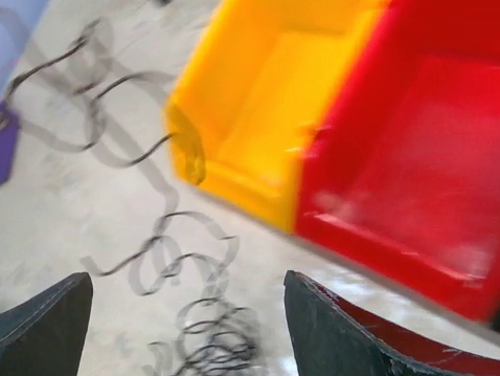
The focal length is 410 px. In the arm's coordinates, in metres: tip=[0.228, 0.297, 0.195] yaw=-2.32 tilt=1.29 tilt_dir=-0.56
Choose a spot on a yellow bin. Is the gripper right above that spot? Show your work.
Yellow bin: at (260, 81)
Going straight down, the gripper lands at: (320, 331)
Gap right in the picture ~ -0.025 m
Gap up in the picture ~ 0.219 m
Picture right, in the arm's axes = (cos(yaw), sin(yaw)) = (cos(-2.32), sin(-2.32)) = (-0.681, -0.732)
Picture up, in the arm's axes = (-sin(yaw), cos(yaw)) = (0.732, -0.681)
Move = gap right * picture right + gap up * picture up = -0.025 * (-0.681, -0.732) + 0.219 * (0.732, -0.681) = (0.177, -0.131) m
Target = tip + move = (0.228, 0.297) + (0.177, -0.131) = (0.405, 0.166) m
Distance to move = sqrt(0.177**2 + (-0.131)**2) = 0.220 m
Lined up (within 0.02 m)? 0.220 >= 0.02, so no
